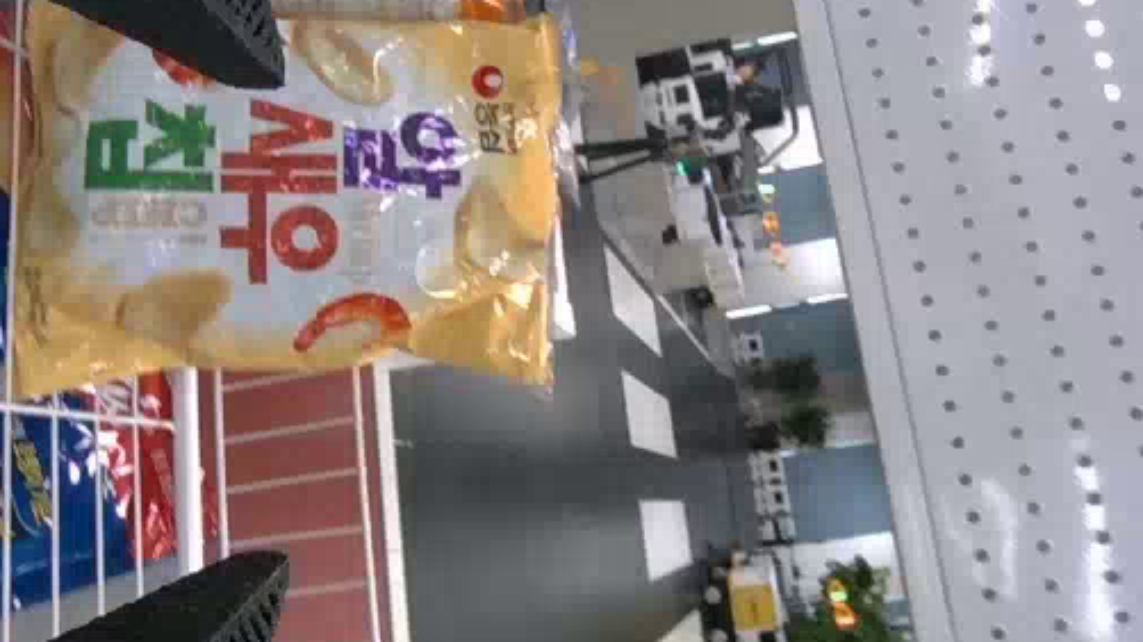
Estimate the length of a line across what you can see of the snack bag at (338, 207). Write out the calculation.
True span: about 22.7 cm
Edge pixels: (27, 196), (557, 215)
Apparent span = sqrt((557 - 27)^2 + (215 - 196)^2) = 530 px
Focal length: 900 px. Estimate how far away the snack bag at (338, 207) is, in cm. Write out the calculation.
Depth = focal length * true span / apparent span = 900 * 22.7 / 530 = 38.5 cm
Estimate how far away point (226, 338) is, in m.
0.387
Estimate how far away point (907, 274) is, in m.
0.400
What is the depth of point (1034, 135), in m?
0.404
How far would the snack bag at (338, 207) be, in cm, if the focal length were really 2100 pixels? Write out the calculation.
Depth = focal length * true span / apparent span = 2100 * 22.7 / 530 = 89.9 cm
